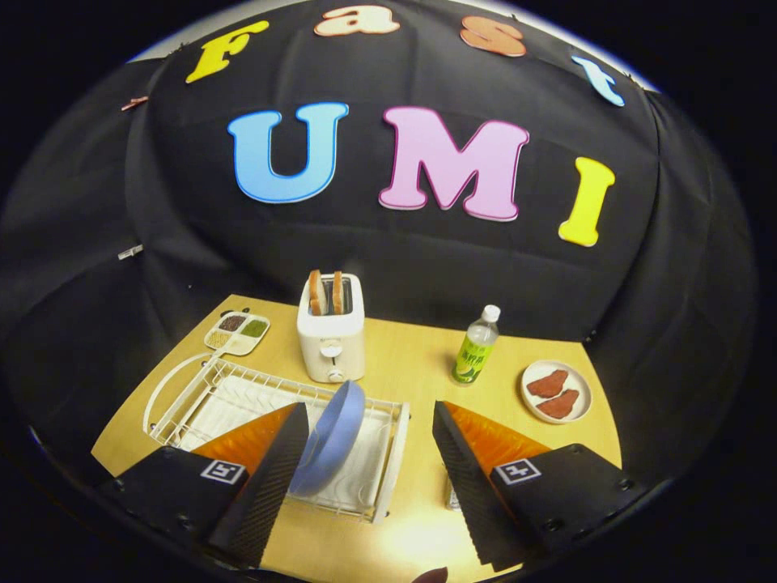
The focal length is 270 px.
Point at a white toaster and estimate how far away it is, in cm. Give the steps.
Position in the image: (332, 336)
Edge pixels: (298, 328), (363, 328)
Span in the image = 363 - 298 = 65 px
True span ≈ 11.6 cm
Distance = focal length · true span / span in the image = 270 · 11.6 / 65 = 48.2 cm
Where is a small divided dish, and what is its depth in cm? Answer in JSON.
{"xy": [237, 332], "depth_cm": 64.0}
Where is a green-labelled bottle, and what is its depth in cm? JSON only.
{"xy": [476, 348], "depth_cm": 47.5}
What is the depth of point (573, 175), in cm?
49.8
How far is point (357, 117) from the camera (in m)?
0.491
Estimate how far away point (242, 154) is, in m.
0.550
